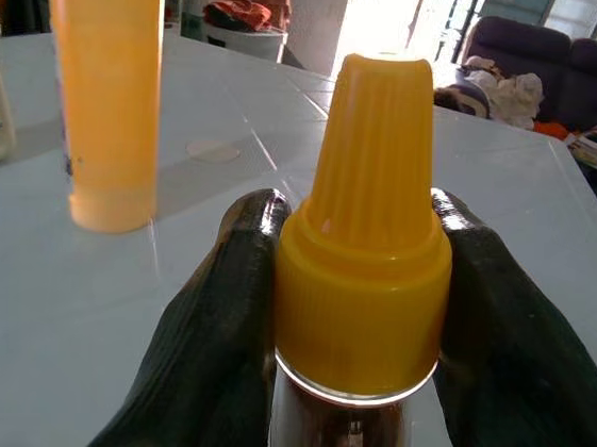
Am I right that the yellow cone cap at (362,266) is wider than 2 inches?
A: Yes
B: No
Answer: B
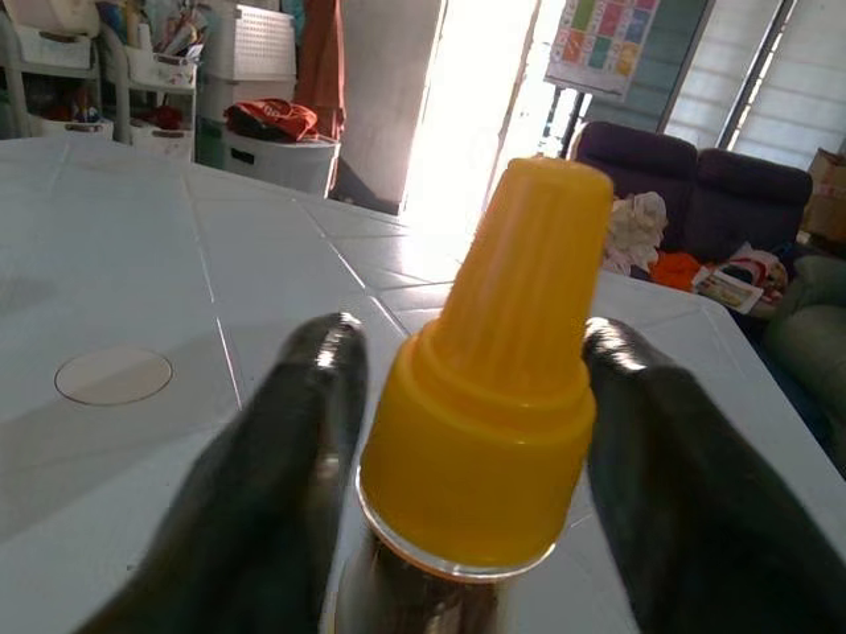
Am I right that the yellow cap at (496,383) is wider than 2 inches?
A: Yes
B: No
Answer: B
